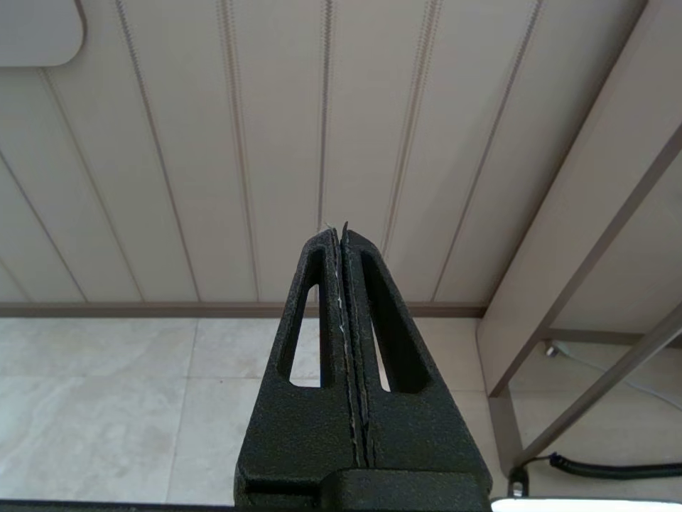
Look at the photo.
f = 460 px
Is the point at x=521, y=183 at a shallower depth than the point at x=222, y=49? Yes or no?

no

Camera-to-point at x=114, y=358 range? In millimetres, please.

approximately 887 mm

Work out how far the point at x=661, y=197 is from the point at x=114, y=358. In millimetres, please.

approximately 981 mm

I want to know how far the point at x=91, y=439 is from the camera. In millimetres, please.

approximately 789 mm

